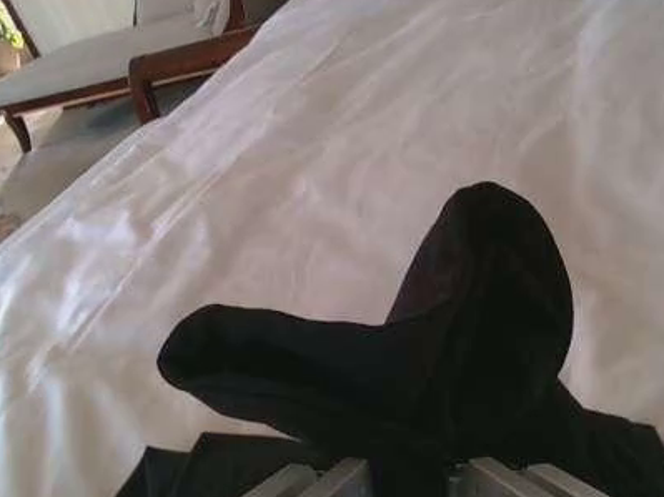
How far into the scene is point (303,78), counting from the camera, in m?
About 0.960 m.
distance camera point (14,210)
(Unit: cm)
About 304.1 cm.
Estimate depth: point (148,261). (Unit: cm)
About 62.7 cm.
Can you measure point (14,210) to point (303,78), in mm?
About 2501 mm.
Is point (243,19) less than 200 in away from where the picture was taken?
Yes.
